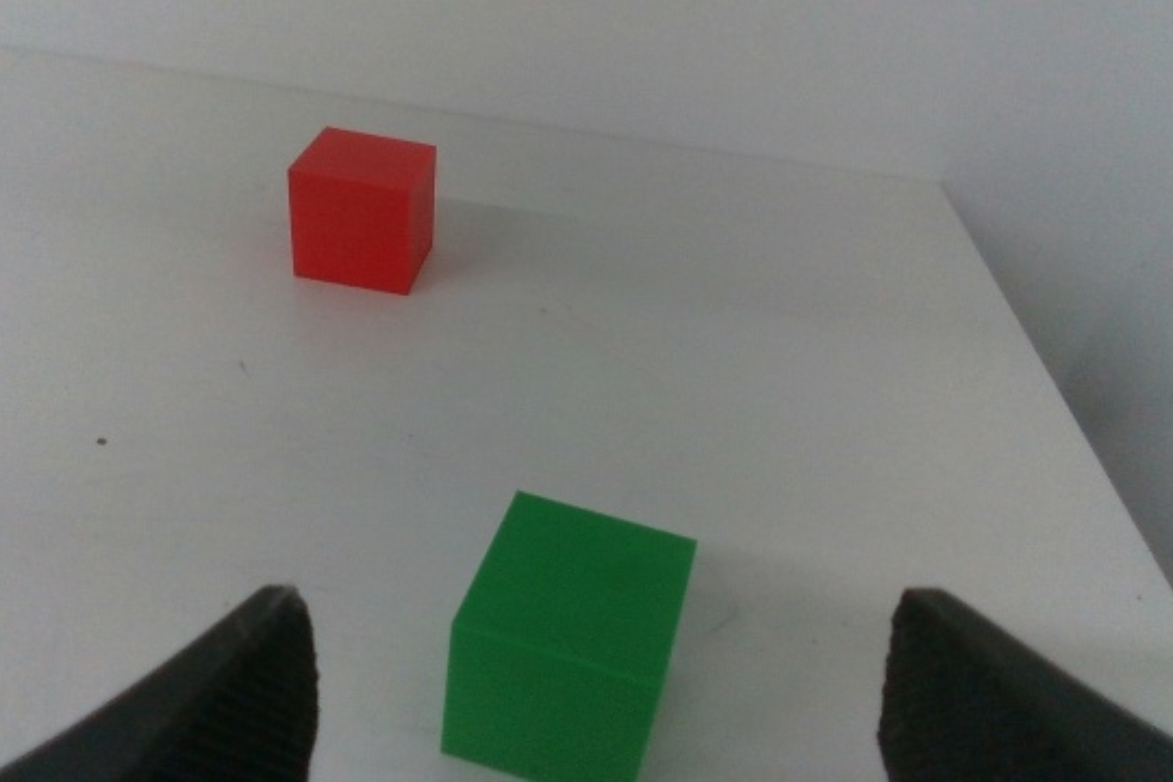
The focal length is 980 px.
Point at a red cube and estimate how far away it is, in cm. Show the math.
Pixel: (359, 174)
Opposite edges: (347, 282), (371, 136)
Apparent span = sqrt((371 - 347)**2 + (282 - 136)**2) = 148 px
Real span ~ 6.7 cm
Distance from the camera = focal length * real span / apparent span = 980 * 6.7 / 148 = 44.4 cm
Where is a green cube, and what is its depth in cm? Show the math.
Pixel: (565, 620)
Opposite edges: (457, 616), (666, 674)
Apparent span = sqrt((666 - 457)**2 + (674 - 616)**2) = 217 px
Real span ~ 5.1 cm
Distance from the camera = focal length * real span / apparent span = 980 * 5.1 / 217 = 23.0 cm
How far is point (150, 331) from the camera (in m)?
0.39
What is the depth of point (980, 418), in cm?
42.5
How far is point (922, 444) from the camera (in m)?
0.40
